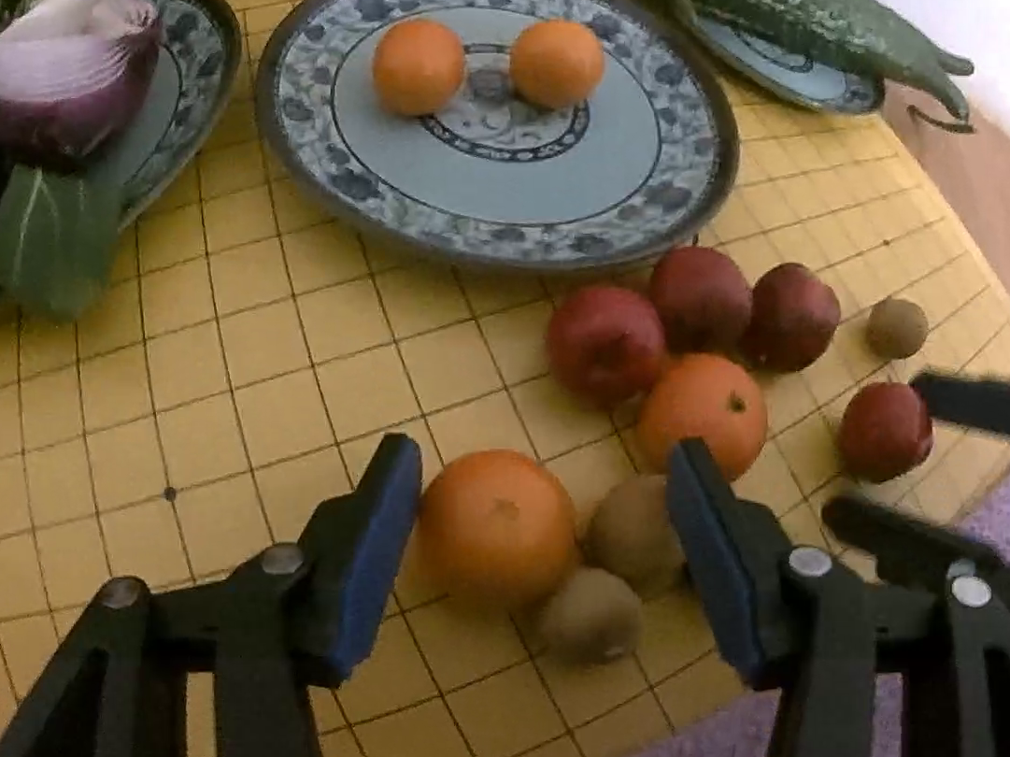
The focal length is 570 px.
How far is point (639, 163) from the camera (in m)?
0.20
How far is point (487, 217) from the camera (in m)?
0.17
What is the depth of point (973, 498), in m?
0.17
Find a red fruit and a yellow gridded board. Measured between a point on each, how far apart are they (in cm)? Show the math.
Red fruit: at (608, 349), depth ≈ 13.8 cm
Yellow gridded board: at (255, 341), depth ≈ 14.3 cm
Offset in the image plane ≈ 9.4 cm
Depth offset = 14.3 − 13.8 = 0.5 cm
Distance = √(offset in the image plane² + depth offset²) = √(9.4² + 0.5²) = 9.4 cm
